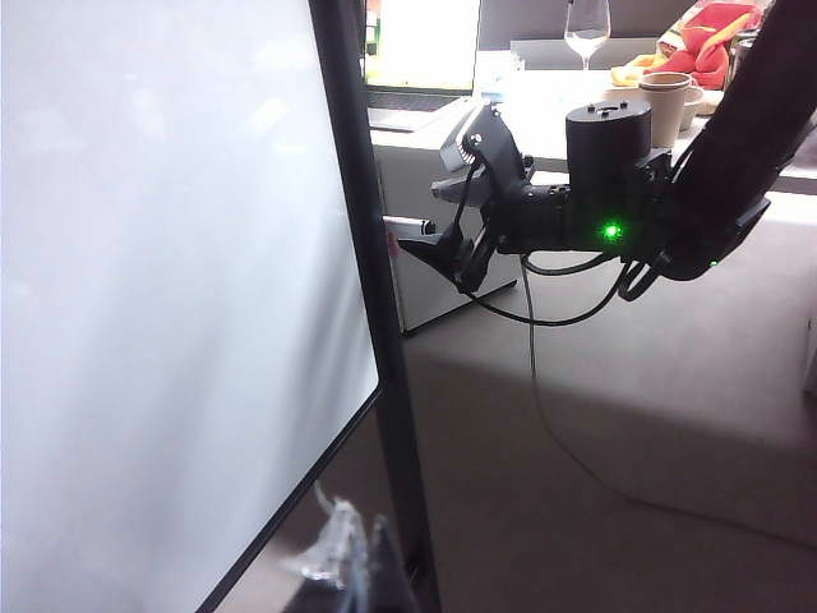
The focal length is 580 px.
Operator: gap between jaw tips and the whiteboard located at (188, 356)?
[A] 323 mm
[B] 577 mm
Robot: A
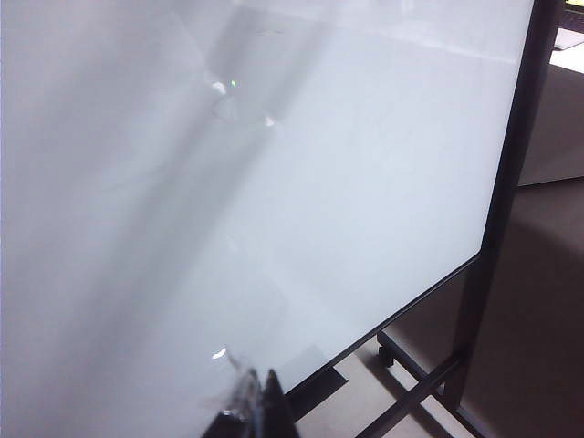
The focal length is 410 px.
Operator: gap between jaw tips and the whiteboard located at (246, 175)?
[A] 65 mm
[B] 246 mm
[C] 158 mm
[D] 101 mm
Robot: B
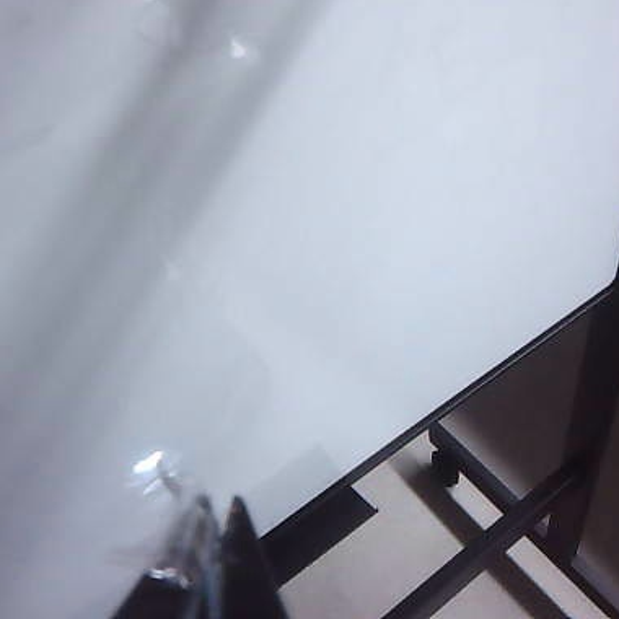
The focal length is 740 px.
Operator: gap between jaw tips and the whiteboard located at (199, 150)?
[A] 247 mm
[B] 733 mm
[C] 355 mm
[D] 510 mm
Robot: A
